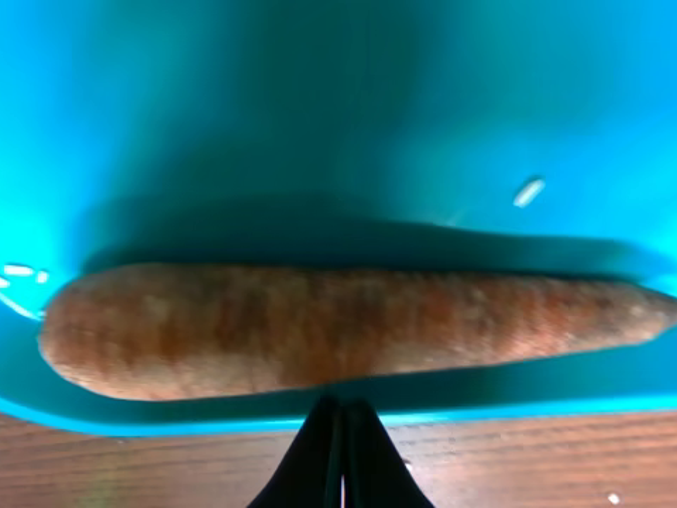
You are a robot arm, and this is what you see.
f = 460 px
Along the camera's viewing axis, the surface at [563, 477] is 14.2 centimeters out.
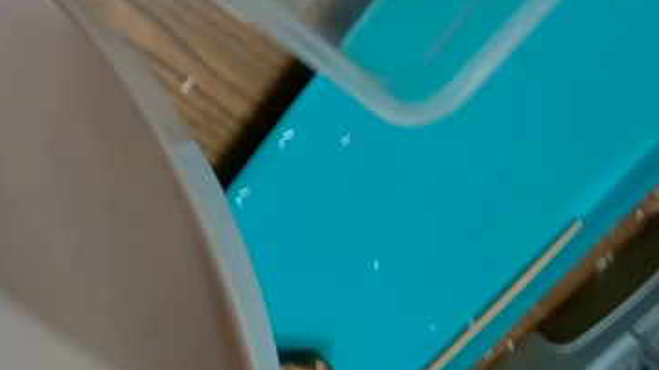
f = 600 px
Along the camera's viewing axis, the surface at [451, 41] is 15.9 centimeters out.
